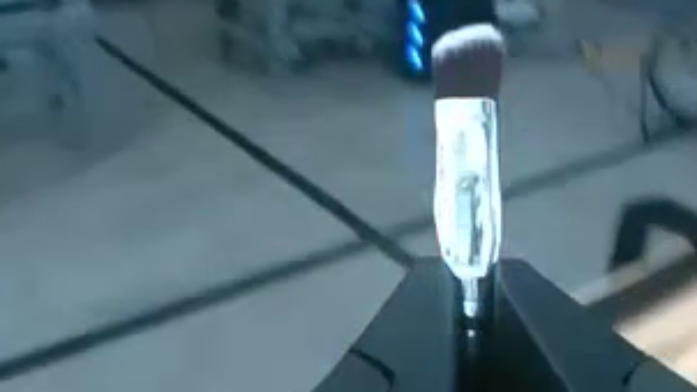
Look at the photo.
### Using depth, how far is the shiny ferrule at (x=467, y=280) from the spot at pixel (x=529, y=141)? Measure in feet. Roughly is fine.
10

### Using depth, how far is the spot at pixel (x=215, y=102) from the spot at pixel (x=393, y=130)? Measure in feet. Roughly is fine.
3

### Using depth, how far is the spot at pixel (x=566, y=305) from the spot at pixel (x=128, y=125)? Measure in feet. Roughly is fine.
11

